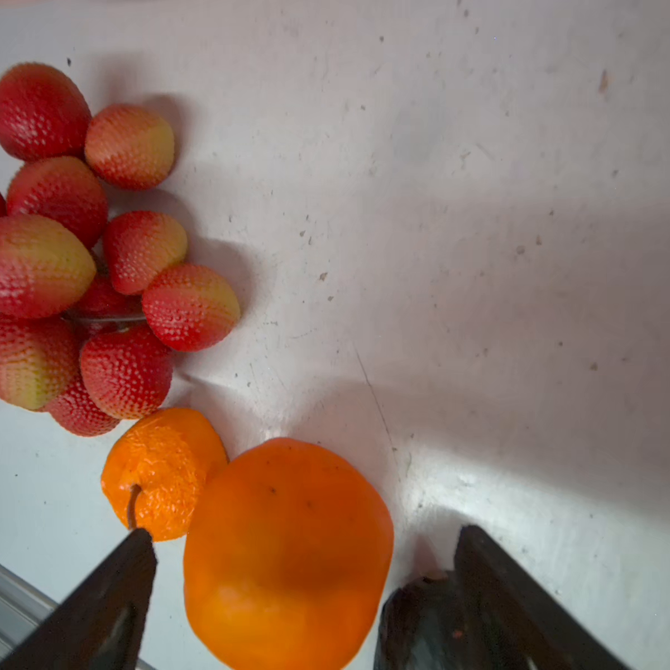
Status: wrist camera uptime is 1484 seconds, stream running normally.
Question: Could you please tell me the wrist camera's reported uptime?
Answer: The wrist camera's reported uptime is 1484 seconds.

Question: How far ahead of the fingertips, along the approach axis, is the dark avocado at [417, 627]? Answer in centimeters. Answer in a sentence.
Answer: In the pointing direction, the distance still to close between the jaws and the dark avocado at [417, 627] is 0.9 centimetres.

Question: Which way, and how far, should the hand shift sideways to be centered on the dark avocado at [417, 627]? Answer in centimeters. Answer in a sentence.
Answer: I need to move sideways to line up with the dark avocado at [417, 627], and the move is 4.1 centimetres to the right.

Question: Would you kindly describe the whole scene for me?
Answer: A cluster of bumpy red and yellow fruits lies at the left on a pale, scuffed surface. Below it are a small wrinkled orange fruit with a stem and a larger smooth orange fruit, with a dark rounded object partly visible at the bottom edge. Two dark gripper fingers reach in from the bottom of the view.

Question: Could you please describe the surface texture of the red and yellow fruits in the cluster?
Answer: They are covered in small raised bumps, giving them a pebbly texture.

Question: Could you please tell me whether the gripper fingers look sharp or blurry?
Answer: The gripper fingers look blurry and out of focus.

